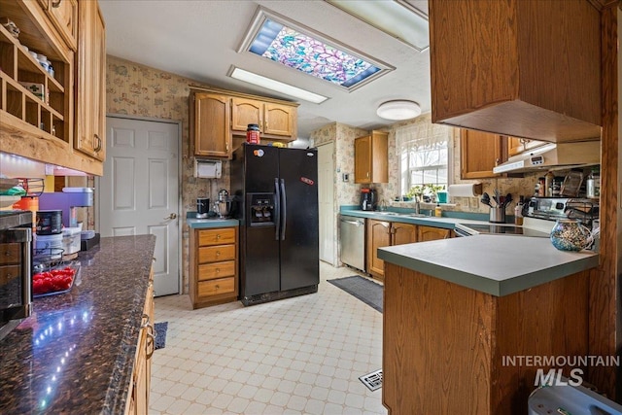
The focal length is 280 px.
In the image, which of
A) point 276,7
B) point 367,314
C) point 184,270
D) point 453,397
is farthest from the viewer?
point 184,270

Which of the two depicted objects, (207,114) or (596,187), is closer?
(596,187)

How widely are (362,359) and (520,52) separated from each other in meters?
2.01

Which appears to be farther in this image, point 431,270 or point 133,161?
point 133,161

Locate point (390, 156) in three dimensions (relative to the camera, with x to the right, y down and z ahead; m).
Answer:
(1.27, -0.81, 4.41)

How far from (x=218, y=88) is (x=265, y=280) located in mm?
2334

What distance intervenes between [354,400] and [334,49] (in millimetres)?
2697

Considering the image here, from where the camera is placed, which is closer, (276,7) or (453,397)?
(453,397)

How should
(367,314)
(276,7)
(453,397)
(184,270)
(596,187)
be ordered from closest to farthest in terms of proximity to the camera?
1. (453,397)
2. (596,187)
3. (276,7)
4. (367,314)
5. (184,270)

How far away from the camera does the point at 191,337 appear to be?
234 centimetres

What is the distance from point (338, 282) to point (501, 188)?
225 centimetres

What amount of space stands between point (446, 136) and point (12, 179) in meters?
3.91

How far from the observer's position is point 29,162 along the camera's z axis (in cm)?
114

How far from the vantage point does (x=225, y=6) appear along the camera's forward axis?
213 centimetres

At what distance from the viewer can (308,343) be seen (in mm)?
2244

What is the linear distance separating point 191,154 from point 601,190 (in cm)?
342

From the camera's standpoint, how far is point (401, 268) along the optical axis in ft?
4.09

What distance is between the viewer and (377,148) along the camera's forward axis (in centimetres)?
434

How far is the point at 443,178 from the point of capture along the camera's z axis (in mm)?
3717

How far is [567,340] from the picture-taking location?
1.15m

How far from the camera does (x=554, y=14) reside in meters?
0.97

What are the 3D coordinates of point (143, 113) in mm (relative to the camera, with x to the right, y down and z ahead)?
(-1950, -1097, 3199)

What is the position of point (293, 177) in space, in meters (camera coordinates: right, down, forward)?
(-0.20, -0.35, 3.20)
